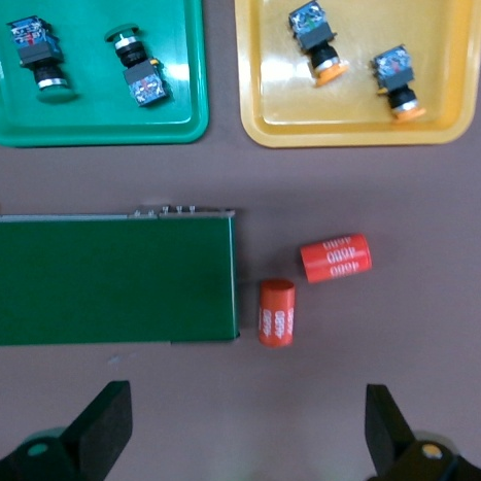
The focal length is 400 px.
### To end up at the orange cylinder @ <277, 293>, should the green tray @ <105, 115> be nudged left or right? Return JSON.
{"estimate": "right"}

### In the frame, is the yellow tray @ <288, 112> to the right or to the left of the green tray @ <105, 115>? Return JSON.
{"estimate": "right"}

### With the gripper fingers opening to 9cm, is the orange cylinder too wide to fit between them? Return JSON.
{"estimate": false}

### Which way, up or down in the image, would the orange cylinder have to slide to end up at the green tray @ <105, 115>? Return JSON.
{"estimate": "up"}

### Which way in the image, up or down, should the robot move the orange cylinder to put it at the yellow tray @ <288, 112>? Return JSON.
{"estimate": "up"}

